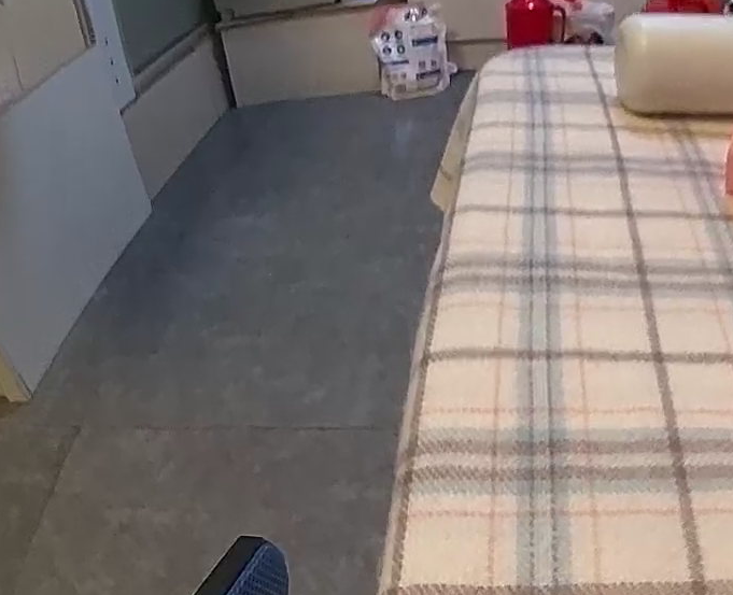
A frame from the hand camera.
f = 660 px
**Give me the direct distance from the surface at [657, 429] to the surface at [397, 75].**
1.706 m

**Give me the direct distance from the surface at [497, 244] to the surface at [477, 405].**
0.099 m

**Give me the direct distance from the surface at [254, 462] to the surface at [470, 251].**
0.683 m

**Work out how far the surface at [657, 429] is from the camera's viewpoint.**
0.210 m

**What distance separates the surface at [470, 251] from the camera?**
0.307 m

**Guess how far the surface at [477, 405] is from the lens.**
0.235 m

